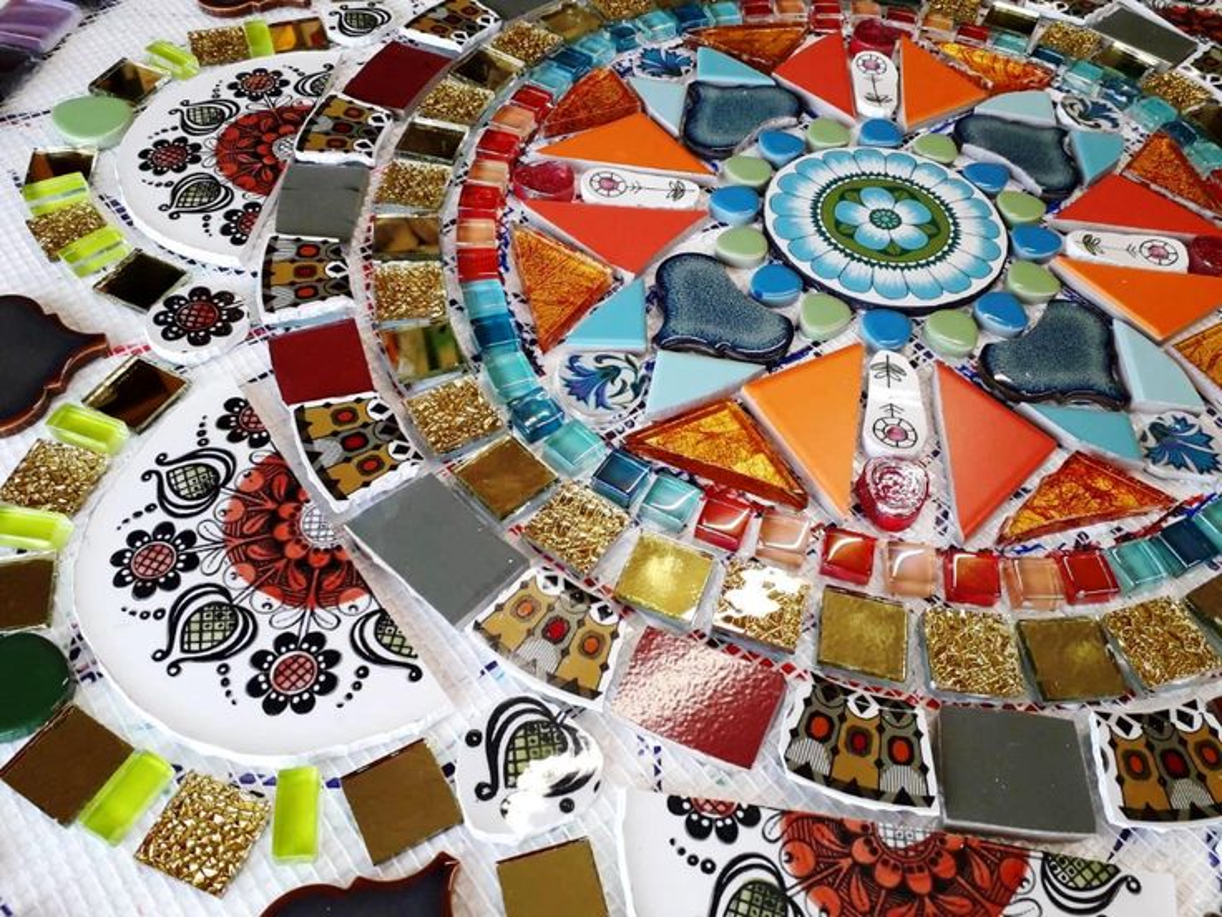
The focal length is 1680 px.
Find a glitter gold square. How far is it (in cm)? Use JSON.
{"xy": [205, 833], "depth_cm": 35.5}
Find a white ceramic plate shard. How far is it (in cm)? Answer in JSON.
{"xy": [241, 598], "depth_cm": 38.1}
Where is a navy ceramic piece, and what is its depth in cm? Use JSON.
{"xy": [1058, 359], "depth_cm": 43.4}
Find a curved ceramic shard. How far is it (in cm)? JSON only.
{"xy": [376, 896], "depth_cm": 34.9}
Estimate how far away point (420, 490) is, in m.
0.399
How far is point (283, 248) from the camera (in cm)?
43.8
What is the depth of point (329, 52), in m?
0.497
